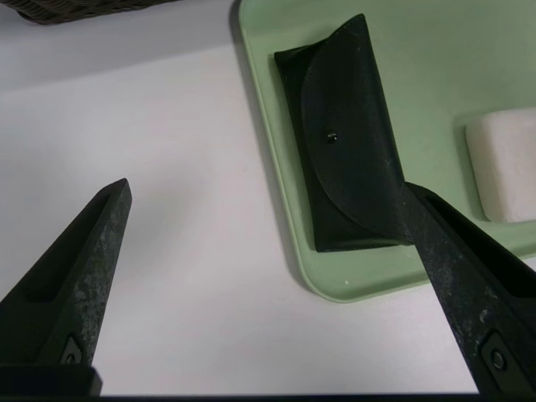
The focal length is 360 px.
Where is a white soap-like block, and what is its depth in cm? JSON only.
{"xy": [513, 137], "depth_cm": 26.9}
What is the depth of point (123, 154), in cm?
28.8
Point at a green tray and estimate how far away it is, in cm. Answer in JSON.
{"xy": [479, 56], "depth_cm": 30.6}
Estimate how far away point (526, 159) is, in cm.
26.7
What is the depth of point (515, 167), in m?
0.266
